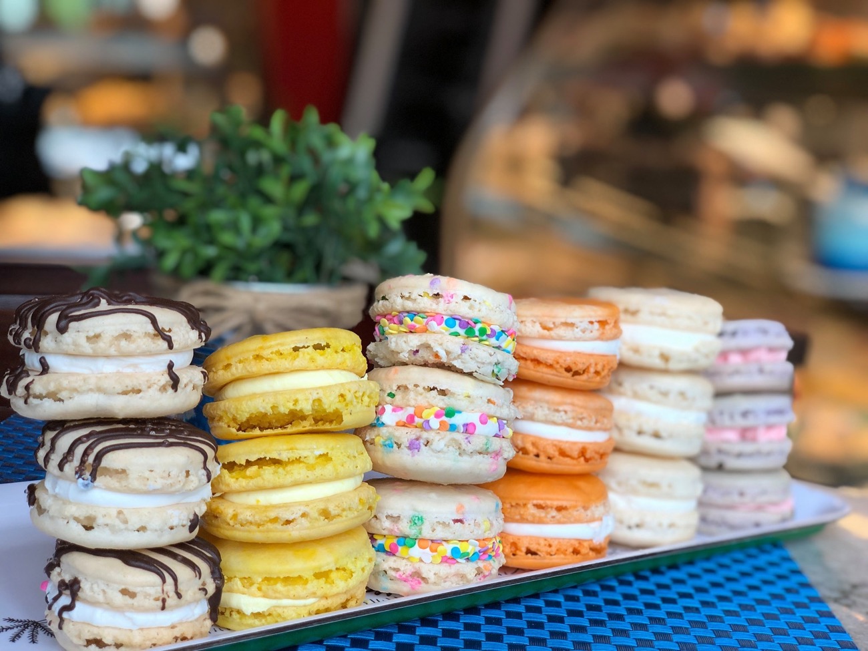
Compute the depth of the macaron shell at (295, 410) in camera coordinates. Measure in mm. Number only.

375

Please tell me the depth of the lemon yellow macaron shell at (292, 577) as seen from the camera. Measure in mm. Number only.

374

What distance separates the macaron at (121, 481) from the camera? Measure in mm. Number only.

343

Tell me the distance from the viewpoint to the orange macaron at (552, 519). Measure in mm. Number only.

425

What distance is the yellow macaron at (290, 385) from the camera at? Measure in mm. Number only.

379

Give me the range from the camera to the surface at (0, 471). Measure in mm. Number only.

424

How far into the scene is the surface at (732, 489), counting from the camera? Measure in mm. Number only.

479

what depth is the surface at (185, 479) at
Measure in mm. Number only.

350

